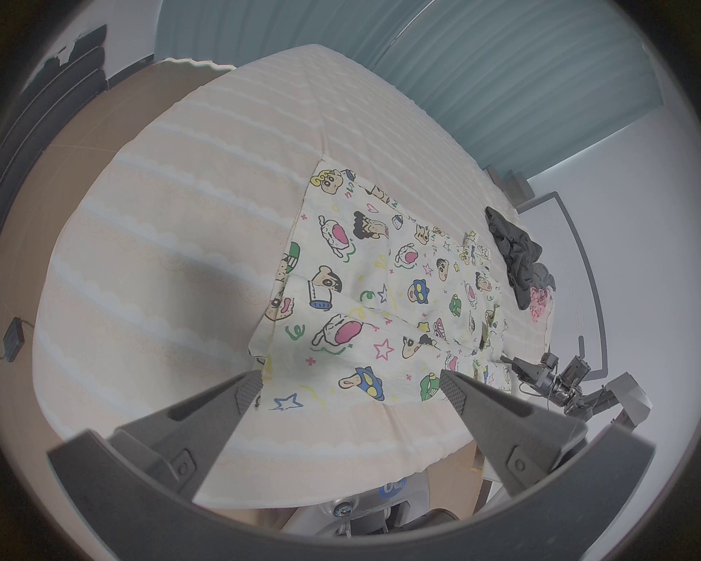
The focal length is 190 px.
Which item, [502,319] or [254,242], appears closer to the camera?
[254,242]

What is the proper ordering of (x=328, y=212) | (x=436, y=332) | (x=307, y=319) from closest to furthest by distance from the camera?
1. (x=307, y=319)
2. (x=328, y=212)
3. (x=436, y=332)

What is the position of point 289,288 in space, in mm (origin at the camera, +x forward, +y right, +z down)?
(178, -58, 8)

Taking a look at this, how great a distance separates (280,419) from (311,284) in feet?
0.44

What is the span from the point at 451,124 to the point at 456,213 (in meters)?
1.22

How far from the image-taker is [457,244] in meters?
0.42

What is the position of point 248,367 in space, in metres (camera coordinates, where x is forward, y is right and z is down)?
(0.151, -0.092, 0.079)

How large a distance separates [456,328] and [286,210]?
0.35 metres

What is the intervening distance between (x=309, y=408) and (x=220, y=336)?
0.11m

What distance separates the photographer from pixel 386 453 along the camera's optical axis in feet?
0.62

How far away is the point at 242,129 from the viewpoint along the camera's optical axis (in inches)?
8.56

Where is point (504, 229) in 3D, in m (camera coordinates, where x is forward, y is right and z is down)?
(0.629, 0.632, -0.210)

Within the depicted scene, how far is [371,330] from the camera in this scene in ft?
0.65

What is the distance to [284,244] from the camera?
20.8 centimetres

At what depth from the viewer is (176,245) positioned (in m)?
0.14

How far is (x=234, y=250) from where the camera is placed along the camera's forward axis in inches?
6.94

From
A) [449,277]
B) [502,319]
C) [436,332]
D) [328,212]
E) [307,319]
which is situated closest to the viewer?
[307,319]

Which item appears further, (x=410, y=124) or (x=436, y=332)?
(x=410, y=124)

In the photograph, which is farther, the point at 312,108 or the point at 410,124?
the point at 410,124

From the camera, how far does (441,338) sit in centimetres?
26.6

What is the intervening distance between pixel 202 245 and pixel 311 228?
0.12 meters

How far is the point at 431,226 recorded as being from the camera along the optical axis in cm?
37.5

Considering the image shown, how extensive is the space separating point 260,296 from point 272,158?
0.20 m
